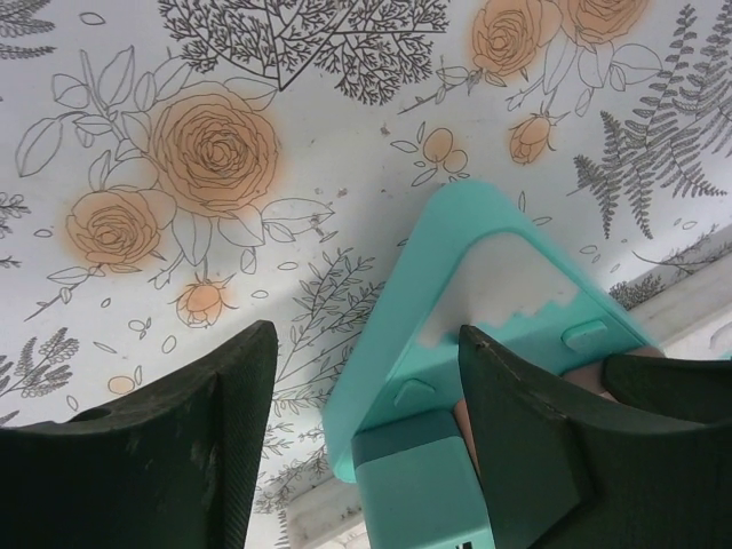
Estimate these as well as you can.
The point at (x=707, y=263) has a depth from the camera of 24.1 cm.
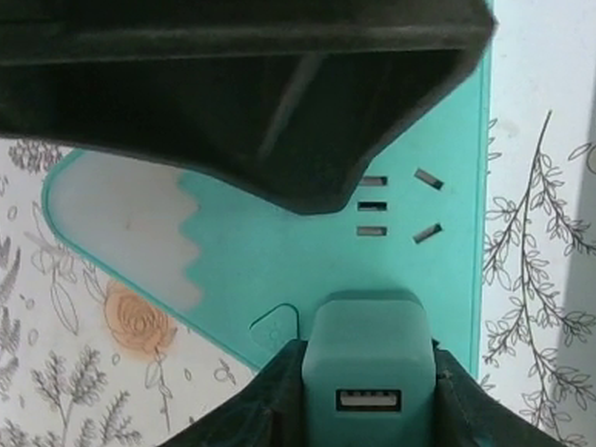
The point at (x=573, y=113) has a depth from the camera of 16.6 cm.
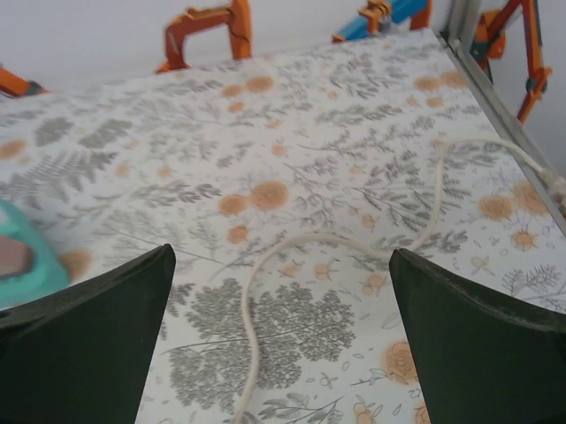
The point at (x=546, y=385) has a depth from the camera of 6.1 cm.
